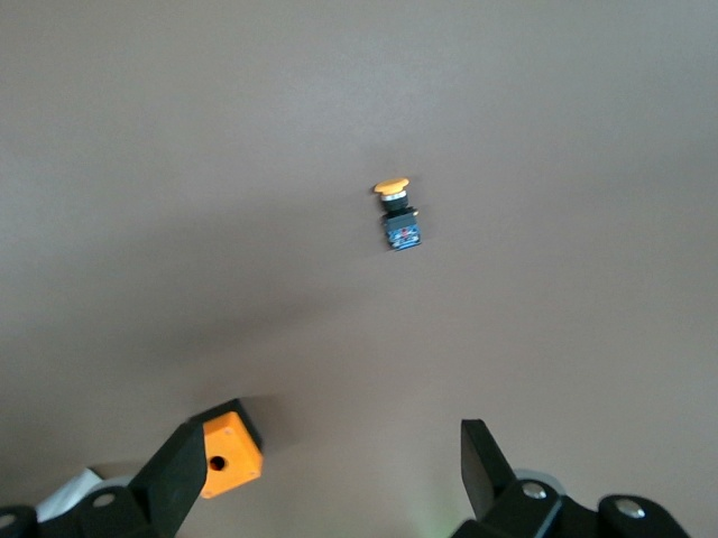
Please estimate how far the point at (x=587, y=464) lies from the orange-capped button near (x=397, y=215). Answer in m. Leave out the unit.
0.495
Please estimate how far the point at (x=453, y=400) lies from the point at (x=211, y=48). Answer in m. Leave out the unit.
0.517
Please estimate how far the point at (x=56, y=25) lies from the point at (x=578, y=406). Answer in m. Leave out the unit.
0.778
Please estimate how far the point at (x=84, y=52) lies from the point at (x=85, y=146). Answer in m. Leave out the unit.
0.092
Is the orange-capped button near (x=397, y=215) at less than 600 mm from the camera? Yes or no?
Yes.
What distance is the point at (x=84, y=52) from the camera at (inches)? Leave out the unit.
17.0
